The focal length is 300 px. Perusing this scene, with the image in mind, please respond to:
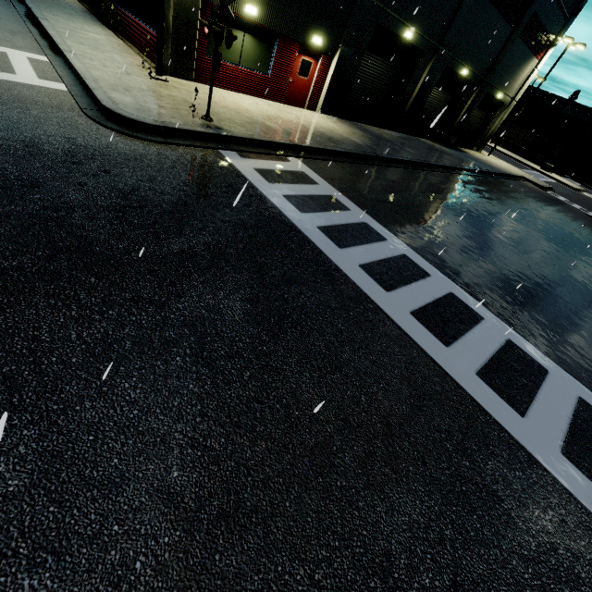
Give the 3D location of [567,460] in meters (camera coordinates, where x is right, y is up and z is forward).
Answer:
(3.78, -2.28, 4.12)

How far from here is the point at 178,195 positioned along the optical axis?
18.8 ft

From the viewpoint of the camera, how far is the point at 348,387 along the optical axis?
377 cm

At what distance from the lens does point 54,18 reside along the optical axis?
38.3 feet

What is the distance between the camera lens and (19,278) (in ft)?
11.0

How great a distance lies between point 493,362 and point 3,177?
846 centimetres

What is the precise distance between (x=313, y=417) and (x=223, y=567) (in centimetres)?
148

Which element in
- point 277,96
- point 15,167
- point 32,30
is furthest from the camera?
point 277,96

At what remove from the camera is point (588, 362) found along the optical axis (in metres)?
6.39

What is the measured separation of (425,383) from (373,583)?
2.49 meters

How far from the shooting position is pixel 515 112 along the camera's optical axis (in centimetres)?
6556

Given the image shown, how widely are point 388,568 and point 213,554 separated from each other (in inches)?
59.0

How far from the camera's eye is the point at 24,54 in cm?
848

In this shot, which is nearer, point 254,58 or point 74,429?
point 74,429

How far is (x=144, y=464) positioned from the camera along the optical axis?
248cm

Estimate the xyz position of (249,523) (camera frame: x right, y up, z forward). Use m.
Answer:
(-0.38, -1.87, 2.44)

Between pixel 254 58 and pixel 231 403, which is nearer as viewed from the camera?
pixel 231 403

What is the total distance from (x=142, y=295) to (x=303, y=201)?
4.98m

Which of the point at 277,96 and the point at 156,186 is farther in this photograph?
the point at 277,96

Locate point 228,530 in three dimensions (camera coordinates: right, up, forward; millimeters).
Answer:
(-541, -1866, 2355)

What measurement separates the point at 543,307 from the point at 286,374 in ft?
25.5

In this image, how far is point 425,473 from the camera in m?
3.27

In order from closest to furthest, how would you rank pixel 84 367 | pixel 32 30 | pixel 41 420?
pixel 41 420, pixel 84 367, pixel 32 30
